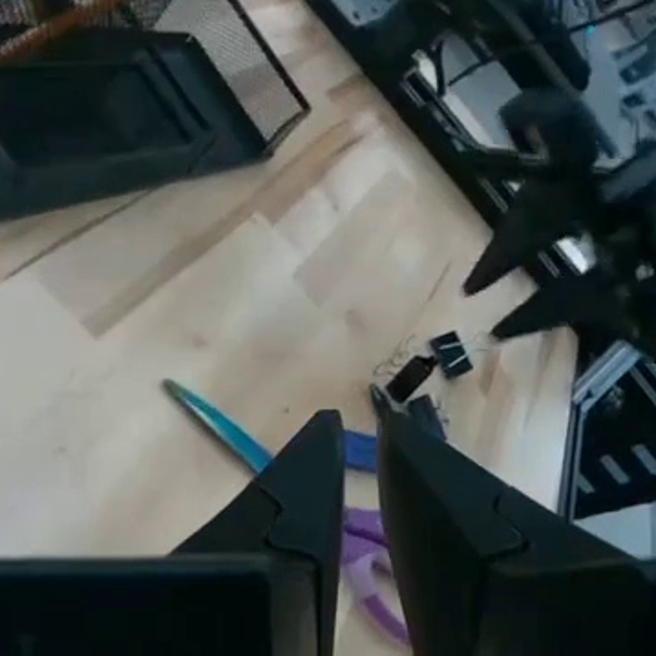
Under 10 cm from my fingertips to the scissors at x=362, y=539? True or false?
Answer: false
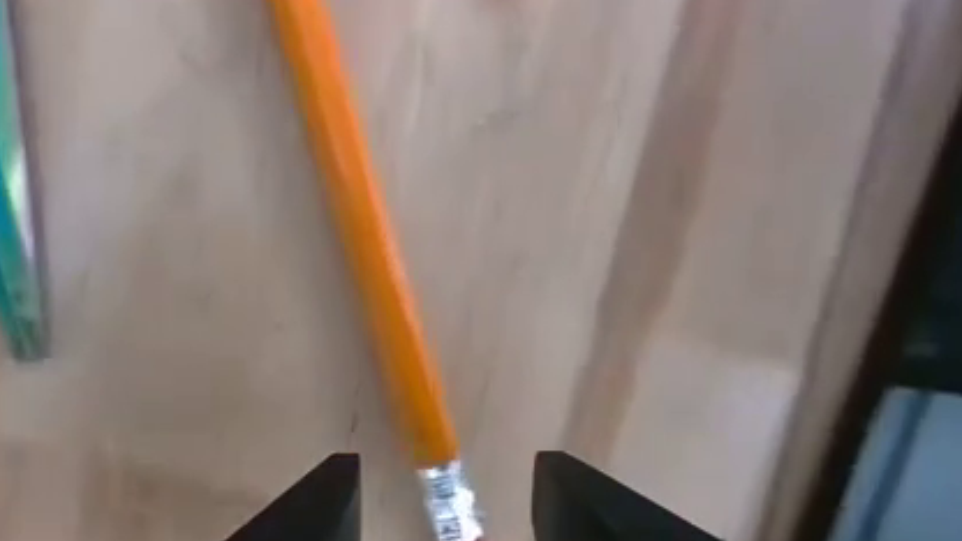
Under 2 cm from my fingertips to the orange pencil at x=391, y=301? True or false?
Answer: false
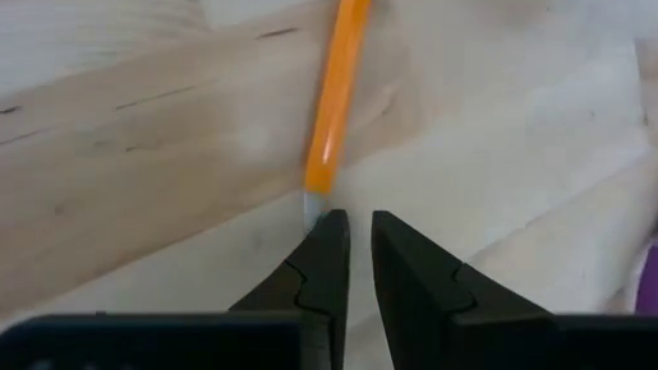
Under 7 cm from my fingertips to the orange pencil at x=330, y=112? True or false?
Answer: true
